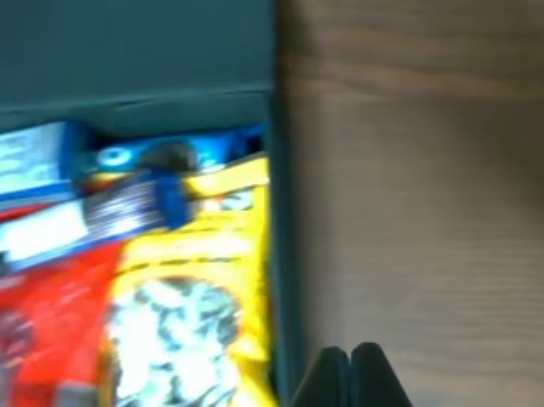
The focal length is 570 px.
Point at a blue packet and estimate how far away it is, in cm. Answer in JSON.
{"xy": [143, 204], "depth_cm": 27.1}
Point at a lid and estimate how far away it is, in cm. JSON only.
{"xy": [108, 11], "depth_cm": 31.7}
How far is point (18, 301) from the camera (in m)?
0.274
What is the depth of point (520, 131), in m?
0.361
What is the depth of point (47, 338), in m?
0.268
